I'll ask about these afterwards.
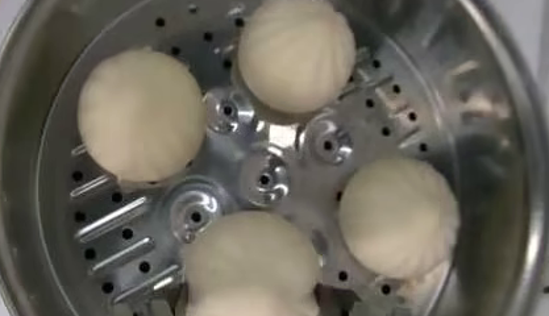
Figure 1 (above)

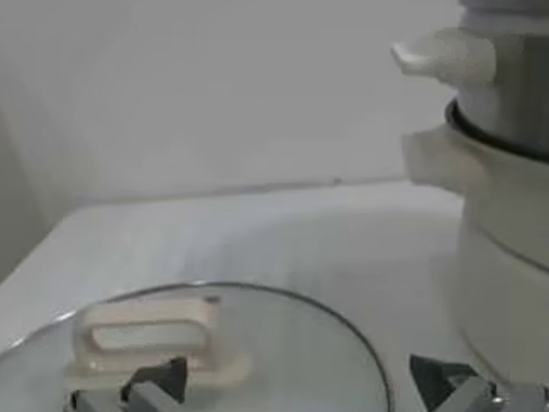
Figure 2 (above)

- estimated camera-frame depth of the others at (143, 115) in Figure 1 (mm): 226
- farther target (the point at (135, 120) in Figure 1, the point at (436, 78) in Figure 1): point at (436, 78) in Figure 1
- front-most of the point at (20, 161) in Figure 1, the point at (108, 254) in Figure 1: point at (20, 161) in Figure 1
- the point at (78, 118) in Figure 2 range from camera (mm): 678
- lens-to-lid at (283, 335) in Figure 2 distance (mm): 398
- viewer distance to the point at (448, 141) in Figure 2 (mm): 323
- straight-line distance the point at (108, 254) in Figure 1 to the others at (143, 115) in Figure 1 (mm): 86
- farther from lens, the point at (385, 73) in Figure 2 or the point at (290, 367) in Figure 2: point at (385, 73) in Figure 2
